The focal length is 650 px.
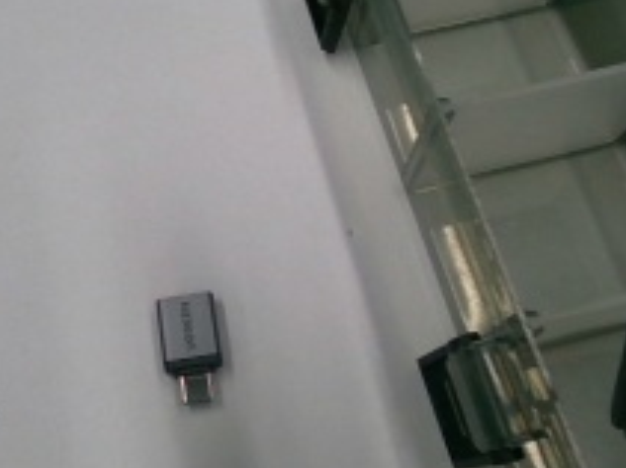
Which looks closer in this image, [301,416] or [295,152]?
[301,416]

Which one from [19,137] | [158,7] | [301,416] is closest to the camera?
[301,416]

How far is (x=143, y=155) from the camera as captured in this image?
7.07 inches

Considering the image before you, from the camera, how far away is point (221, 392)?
0.518 feet

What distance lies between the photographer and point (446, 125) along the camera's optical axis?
142 millimetres

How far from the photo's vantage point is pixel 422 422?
0.525 feet

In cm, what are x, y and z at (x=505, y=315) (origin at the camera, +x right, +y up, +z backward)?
(3.8, -1.6, -13.3)

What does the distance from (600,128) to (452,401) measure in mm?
82

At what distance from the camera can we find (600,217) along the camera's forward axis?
182 millimetres

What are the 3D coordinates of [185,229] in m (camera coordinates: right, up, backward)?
(-0.035, 0.001, -0.172)

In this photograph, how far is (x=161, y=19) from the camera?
0.197 meters

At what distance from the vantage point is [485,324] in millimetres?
138

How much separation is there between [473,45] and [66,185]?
4.97 inches

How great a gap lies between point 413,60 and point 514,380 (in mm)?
71

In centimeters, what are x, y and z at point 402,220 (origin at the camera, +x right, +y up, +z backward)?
(2.3, 0.4, -17.9)

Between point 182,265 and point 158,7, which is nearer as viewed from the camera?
point 182,265

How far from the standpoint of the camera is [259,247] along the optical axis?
0.566 feet

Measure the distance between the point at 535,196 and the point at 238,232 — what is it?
0.265ft

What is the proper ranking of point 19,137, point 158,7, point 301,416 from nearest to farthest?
point 301,416
point 19,137
point 158,7

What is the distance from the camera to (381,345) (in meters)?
0.166

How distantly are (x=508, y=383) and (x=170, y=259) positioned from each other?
3.46 inches

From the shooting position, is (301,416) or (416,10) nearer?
(301,416)

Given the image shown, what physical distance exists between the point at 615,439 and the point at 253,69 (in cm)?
13.6
